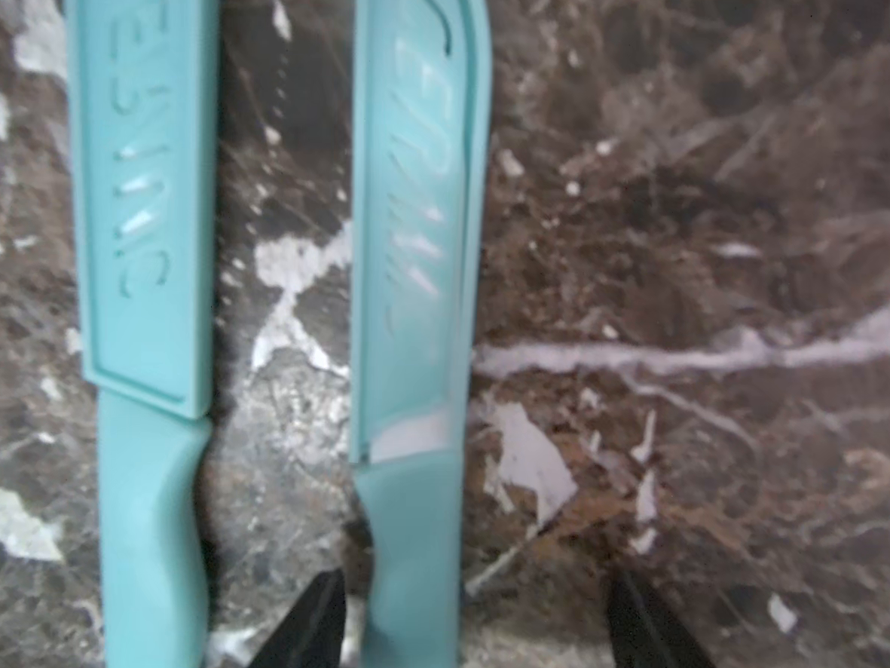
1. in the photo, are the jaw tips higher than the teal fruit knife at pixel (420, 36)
No.
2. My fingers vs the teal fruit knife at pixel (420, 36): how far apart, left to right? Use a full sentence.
I need to move sideways to line up with the teal fruit knife at pixel (420, 36), and the move is 0.3 in left.
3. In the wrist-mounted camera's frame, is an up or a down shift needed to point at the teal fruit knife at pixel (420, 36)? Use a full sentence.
To aim directly at the teal fruit knife at pixel (420, 36), the end effector must shift, in its own camera frame, up.
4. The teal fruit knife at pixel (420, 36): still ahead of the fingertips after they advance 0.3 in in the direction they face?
yes
